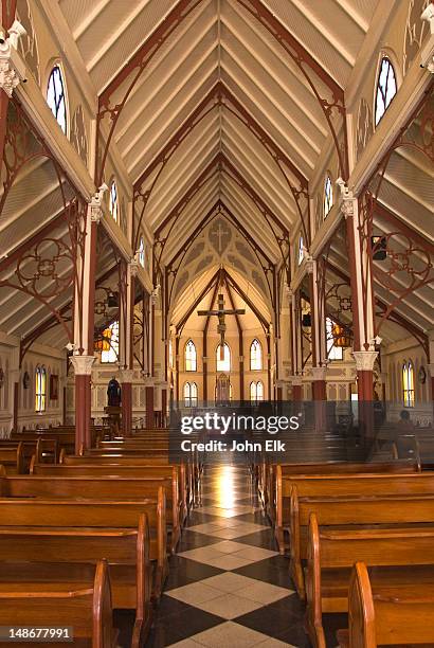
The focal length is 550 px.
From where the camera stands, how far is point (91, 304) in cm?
1431

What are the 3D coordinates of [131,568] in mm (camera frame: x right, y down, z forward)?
(-832, 2383, 5371)

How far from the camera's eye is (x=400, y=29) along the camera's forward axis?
10766mm

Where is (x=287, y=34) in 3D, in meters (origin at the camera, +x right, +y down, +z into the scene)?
(1.85, -7.61, 14.45)

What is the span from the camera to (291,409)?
95.4ft

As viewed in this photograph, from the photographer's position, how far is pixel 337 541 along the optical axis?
4500 mm

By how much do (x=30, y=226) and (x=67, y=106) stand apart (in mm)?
4097

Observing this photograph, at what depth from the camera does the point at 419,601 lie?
112 inches

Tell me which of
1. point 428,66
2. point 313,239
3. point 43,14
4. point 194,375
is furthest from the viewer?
point 194,375

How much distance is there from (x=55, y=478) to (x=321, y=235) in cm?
1348

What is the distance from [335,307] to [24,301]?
1721cm

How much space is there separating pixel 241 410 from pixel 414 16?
2522cm

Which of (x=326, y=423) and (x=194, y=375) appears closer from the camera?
(x=326, y=423)

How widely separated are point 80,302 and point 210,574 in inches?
336

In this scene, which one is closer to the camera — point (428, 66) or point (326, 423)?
point (428, 66)

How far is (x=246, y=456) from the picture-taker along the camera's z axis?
21391 mm

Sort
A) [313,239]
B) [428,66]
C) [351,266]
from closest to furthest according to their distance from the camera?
[428,66] < [351,266] < [313,239]

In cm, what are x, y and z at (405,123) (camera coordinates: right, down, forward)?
(363, -386, 1058)

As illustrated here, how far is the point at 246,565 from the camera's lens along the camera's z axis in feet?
25.3

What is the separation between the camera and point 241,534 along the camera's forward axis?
31.2ft

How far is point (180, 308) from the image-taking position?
4459 centimetres

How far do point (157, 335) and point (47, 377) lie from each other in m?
7.47

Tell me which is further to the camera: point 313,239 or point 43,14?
point 313,239
